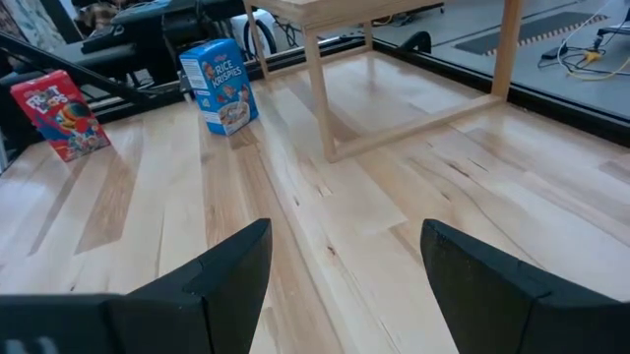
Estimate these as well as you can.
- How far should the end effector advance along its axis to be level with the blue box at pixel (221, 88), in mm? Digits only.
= 380
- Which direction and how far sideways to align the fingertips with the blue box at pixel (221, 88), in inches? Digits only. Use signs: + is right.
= -5.9
